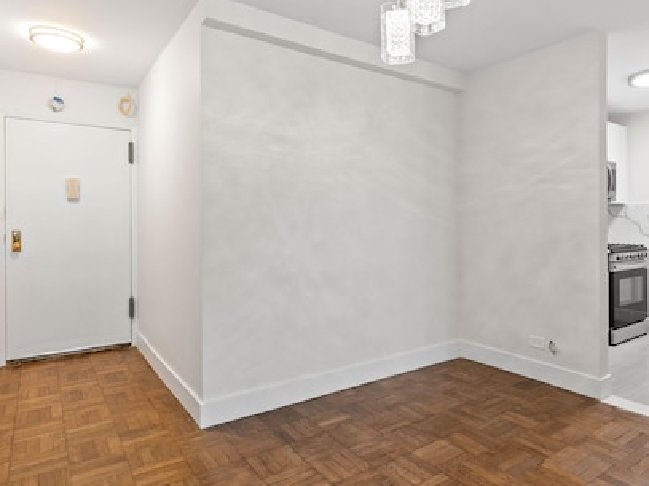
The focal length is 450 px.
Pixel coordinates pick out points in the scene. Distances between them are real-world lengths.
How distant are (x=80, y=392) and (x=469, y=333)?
2.95m

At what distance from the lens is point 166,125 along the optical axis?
133 inches

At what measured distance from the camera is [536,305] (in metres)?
3.22

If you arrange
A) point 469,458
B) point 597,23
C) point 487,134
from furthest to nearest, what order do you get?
point 487,134 > point 597,23 > point 469,458

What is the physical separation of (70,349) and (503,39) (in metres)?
4.33

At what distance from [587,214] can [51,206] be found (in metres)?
4.25

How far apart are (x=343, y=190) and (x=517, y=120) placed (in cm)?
145

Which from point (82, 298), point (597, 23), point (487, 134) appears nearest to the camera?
point (597, 23)

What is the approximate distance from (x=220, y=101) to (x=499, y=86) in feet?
7.09

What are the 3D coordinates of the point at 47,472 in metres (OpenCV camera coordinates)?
(-1.28, 1.07, 2.27)

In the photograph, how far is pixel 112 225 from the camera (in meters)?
4.33

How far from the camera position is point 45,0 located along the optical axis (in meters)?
2.72

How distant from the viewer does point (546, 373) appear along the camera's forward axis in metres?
3.14

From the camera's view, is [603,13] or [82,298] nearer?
[603,13]

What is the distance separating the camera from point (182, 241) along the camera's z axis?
3.03 m

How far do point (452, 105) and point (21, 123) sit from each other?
3583 mm

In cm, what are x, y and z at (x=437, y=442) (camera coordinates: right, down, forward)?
(61, 106, 238)

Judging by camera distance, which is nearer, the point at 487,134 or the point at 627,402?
the point at 627,402

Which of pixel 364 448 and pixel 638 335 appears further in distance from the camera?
pixel 638 335

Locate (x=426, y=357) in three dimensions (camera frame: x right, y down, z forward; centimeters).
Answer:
(84, 93, 363)

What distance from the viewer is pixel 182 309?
3042 mm

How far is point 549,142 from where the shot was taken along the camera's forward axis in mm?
3087

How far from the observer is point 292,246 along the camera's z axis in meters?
2.97
